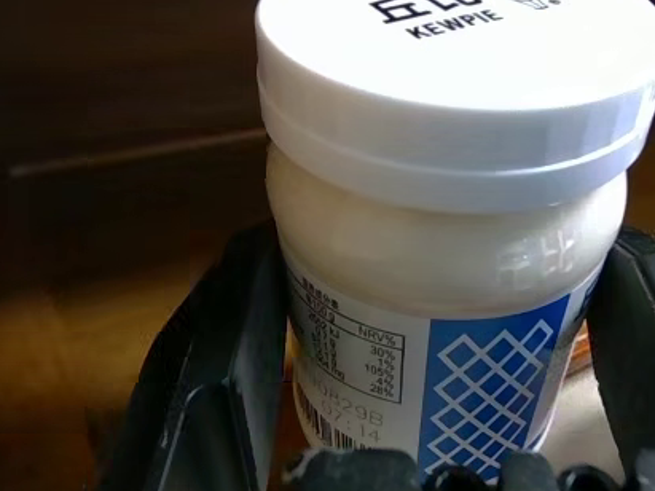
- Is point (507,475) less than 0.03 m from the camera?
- no
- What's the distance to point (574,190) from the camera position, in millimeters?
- 65 mm, roughly.
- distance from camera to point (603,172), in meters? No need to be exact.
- 0.07 m from the camera.
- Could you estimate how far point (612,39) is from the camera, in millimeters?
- That's 70 mm.
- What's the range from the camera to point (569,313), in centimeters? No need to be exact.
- Estimated at 8 cm.
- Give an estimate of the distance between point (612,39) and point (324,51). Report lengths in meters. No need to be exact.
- About 0.03 m.
